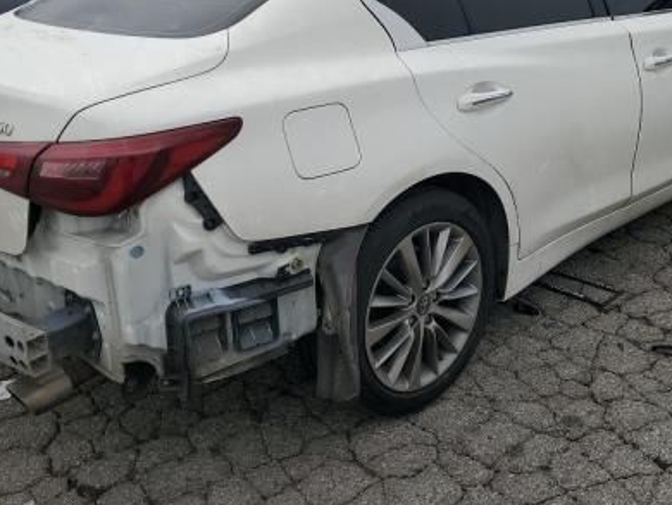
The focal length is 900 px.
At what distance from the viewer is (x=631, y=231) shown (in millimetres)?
4374

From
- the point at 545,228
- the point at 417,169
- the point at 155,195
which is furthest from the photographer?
the point at 545,228

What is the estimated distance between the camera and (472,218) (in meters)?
2.98

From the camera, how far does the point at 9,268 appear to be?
2.62 m

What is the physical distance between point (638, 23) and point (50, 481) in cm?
277

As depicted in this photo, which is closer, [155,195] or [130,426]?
[155,195]

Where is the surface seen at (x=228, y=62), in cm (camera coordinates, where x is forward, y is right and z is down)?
(248, -30, -53)

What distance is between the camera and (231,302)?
2418mm

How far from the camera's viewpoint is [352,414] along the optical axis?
3.10m

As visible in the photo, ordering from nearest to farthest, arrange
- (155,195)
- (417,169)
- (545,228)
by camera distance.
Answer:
(155,195) → (417,169) → (545,228)

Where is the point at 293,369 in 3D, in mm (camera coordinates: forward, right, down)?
(3345, -153, 426)

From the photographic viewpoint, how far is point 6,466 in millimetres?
2933

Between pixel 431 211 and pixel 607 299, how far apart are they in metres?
1.29

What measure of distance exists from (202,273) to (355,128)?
0.61 meters

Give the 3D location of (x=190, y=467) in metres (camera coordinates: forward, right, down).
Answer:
(2.88, -0.45, 0.67)

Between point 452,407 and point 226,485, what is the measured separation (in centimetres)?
81

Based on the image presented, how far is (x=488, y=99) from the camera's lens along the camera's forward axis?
9.68 feet

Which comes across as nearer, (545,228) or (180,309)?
(180,309)

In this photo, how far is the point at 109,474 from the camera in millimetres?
2874

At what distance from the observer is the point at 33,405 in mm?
2521

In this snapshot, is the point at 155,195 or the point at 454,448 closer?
the point at 155,195

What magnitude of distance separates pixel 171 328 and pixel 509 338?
1.58 metres

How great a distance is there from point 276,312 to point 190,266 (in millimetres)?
299
